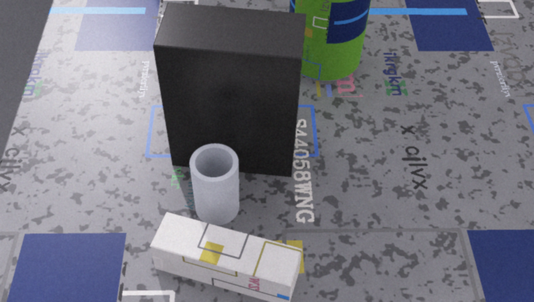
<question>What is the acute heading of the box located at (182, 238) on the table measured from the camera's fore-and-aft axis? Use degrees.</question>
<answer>75</answer>
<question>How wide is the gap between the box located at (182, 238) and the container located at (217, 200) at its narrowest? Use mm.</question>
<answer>19</answer>
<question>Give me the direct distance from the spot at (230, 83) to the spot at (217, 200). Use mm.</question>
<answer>89</answer>
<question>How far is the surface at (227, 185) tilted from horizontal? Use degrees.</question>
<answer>90</answer>
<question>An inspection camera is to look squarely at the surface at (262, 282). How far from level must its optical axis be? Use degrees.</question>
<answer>0</answer>
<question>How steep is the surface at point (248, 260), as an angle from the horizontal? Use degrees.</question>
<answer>0</answer>
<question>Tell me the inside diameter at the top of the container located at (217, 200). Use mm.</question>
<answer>28</answer>
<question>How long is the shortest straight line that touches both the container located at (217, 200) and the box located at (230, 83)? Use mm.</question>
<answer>19</answer>
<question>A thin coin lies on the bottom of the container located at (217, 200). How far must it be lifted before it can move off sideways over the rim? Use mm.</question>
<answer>56</answer>
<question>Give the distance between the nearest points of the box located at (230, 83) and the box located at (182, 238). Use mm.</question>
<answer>68</answer>
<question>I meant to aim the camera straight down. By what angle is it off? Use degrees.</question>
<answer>39</answer>
